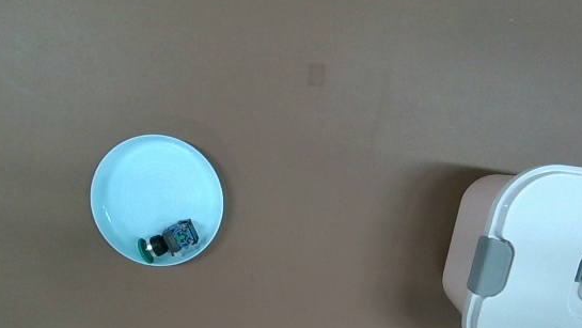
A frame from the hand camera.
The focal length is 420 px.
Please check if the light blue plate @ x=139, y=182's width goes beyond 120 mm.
Yes
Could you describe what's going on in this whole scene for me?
A pale blue plate sits on the left, holding a small dark item with a green end. At the lower right is part of a white container with a grey latch-like piece on its side. The rest of the view is mostly empty brown surface.
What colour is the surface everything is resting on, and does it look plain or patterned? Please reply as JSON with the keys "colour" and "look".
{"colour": "brown", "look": "plain"}
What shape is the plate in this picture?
The plate is round.
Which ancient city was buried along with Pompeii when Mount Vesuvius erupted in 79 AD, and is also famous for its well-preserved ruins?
Herculaneum was also buried by that eruption.
